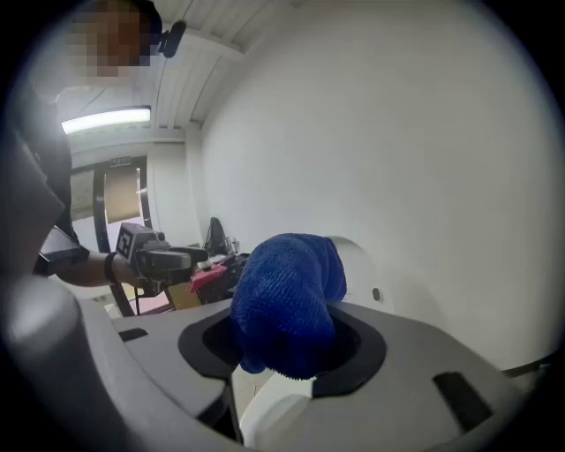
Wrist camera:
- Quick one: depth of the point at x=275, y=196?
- It's about 62.1 cm away.
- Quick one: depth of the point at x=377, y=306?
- It's about 33.7 cm away.
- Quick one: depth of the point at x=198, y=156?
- It's about 149.1 cm away.
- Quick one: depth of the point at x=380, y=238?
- It's about 33.2 cm away.
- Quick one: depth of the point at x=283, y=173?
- It's about 56.0 cm away.
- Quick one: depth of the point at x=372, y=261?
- It's about 34.9 cm away.
